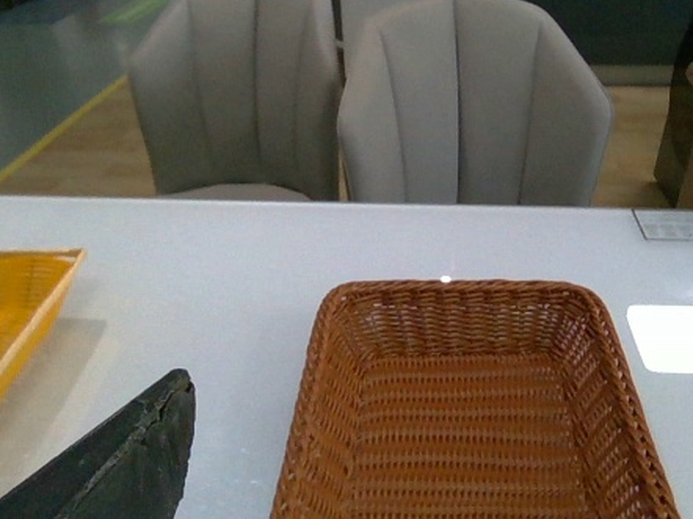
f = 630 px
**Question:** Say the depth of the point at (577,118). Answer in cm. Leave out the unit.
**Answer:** 97.7

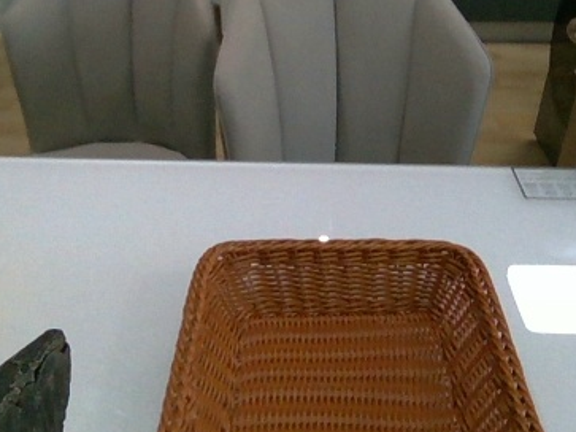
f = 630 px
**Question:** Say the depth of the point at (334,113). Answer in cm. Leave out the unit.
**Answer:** 111.6

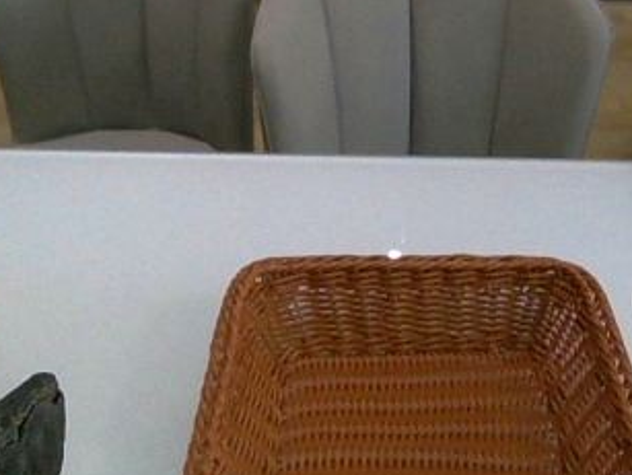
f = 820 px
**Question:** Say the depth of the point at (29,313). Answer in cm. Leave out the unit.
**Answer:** 63.9

